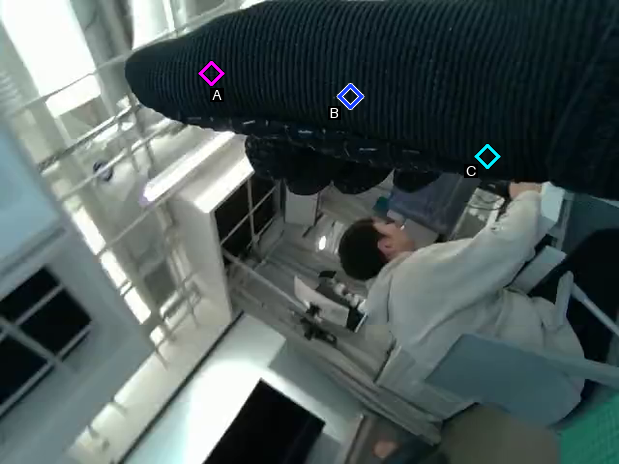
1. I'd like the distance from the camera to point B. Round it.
The camera sees point B at a depth of 7 centimetres.
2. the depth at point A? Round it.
Point A lies at roughly 8 centimetres from the camera.
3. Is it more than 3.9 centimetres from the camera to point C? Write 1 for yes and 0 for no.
1
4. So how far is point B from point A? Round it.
A string stretched from point B to point A would measure 3 centimetres.
